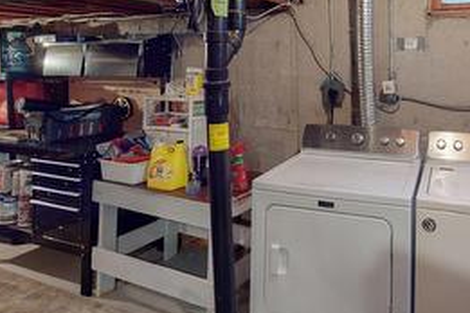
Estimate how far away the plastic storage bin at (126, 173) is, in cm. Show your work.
Edges: (100, 171), (146, 173)
Physical span ≈ 27.1 cm
Span in pixels = √((146 − 100)² + (173 − 171)²) = 46 px
Focal length ≈ 440 px
Depth = focal length × physical span / span in pixels = 440 × 27.1 / 46 = 259.2 cm
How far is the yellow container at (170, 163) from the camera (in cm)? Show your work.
Edges: (167, 142), (167, 191)
Physical span ≈ 28.6 cm
Span in pixels = 191 − 142 = 49 px
Depth = focal length × physical span / span in pixels = 440 × 28.6 / 49 = 256.8 cm
